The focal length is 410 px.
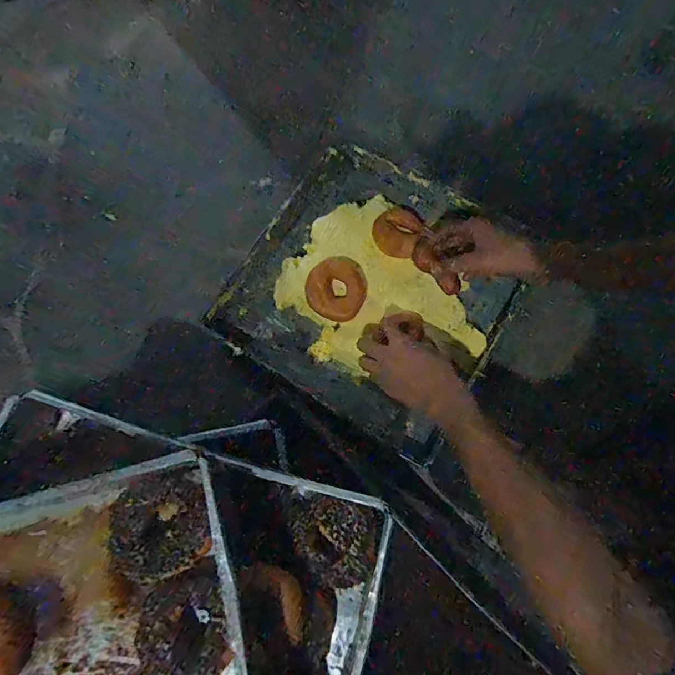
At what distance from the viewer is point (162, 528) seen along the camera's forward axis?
37.9 centimetres

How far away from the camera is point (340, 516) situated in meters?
0.418

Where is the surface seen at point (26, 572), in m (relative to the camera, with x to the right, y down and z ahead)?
(-0.269, 0.203, 0.390)

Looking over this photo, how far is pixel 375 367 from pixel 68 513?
13.64 inches

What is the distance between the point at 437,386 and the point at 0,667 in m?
0.471

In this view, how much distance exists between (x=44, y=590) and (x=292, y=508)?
8.59 inches

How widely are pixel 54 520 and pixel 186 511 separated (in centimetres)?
11.9

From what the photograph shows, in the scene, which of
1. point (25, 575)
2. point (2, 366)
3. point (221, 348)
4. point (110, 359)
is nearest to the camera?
point (25, 575)

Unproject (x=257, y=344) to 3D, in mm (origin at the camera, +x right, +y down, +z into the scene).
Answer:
(-122, 9, 655)

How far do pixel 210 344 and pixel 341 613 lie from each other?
14.67 inches

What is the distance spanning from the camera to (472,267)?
18.97 inches

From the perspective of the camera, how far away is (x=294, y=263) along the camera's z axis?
0.662m

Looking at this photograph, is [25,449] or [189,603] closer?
[189,603]

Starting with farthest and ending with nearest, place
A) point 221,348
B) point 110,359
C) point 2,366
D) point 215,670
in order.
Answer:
point 221,348, point 110,359, point 2,366, point 215,670

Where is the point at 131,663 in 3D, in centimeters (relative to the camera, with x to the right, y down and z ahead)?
(-16.9, 27.0, 36.6)

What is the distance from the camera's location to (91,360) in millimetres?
524

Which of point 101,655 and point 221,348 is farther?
point 221,348

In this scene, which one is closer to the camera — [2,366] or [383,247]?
[2,366]

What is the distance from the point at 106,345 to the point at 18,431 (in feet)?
0.477

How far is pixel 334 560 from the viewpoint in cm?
41.0

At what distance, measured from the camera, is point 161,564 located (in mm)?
363

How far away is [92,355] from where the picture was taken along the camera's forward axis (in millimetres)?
529

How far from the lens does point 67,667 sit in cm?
37.3
